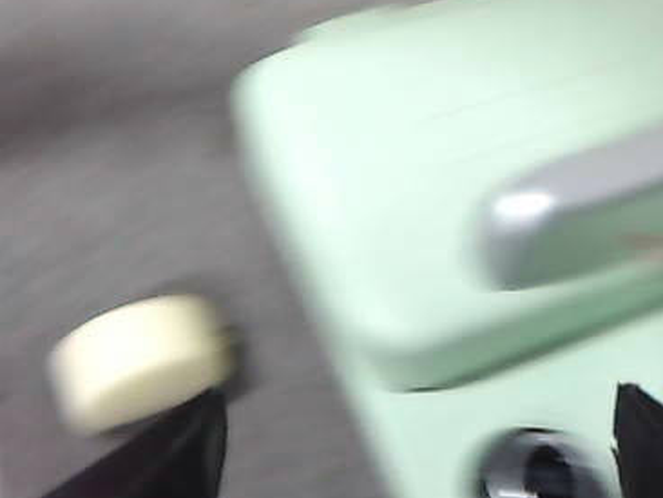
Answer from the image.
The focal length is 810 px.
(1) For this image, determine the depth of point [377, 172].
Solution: 318 mm
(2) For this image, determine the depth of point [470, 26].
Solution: 369 mm
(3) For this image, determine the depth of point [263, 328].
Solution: 384 mm
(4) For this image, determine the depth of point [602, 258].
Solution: 290 mm
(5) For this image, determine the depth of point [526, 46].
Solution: 358 mm
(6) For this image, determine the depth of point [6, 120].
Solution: 465 mm
